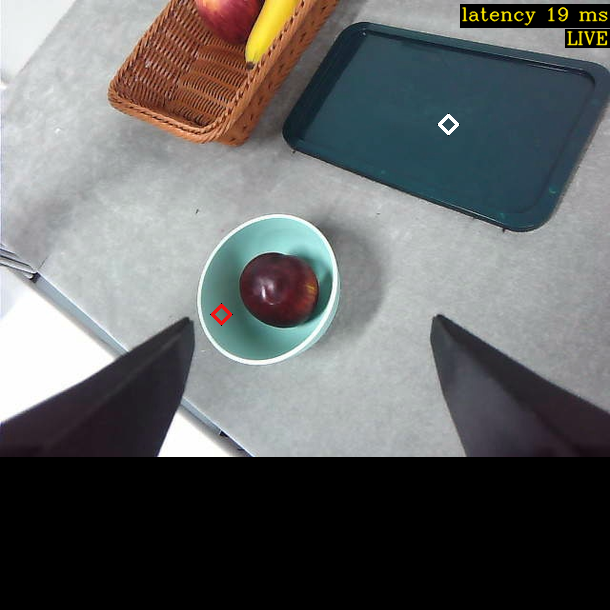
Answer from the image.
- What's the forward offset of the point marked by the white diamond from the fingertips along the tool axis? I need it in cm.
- ~29.3 centimetres.
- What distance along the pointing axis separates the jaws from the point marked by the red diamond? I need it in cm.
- ~19.7 centimetres.
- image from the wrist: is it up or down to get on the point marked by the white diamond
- Up.
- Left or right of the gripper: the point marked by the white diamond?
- Right.
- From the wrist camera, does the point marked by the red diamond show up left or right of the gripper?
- Left.
